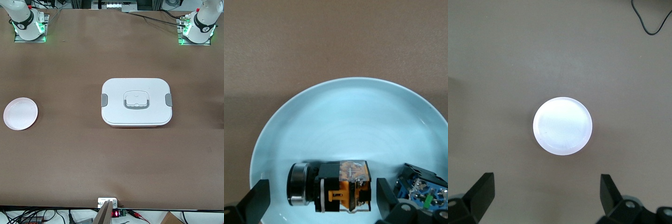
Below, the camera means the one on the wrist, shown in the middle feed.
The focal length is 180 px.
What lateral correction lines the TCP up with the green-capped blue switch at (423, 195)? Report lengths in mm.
82 mm right
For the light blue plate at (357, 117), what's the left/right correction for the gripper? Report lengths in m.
0.030 m right
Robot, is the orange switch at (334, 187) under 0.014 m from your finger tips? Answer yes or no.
no
